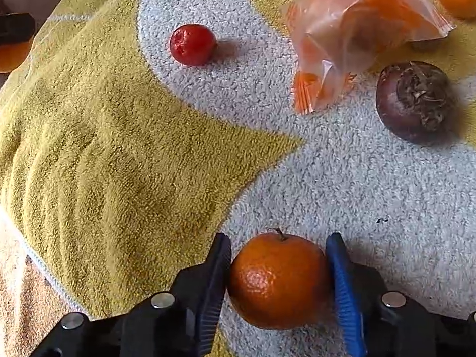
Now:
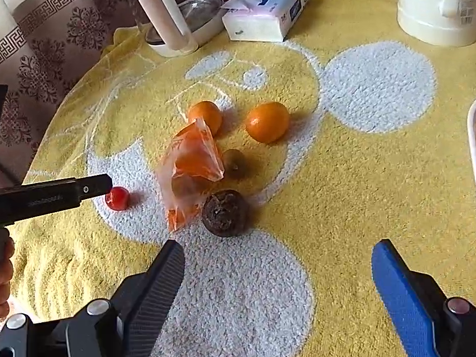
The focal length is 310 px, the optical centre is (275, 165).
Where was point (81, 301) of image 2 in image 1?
[100, 225]
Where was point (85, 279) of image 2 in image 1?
[110, 180]
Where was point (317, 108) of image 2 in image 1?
out of view
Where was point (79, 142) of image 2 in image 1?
out of view
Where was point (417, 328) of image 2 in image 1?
on the gripper
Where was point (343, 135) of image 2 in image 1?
out of view
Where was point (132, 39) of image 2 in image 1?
out of view
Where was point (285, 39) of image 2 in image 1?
out of view
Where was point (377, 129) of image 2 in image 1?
out of view
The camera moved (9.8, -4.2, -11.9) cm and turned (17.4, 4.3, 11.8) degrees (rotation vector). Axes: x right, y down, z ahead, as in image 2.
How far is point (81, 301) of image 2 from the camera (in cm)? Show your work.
Same point in image 1: (100, 225)
Lens distortion: too large to triangulate
Estimated depth ~ 24.4 cm
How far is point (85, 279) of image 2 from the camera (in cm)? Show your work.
Same point in image 1: (110, 180)
Lens distortion: too large to triangulate
Estimated depth ~ 25.8 cm
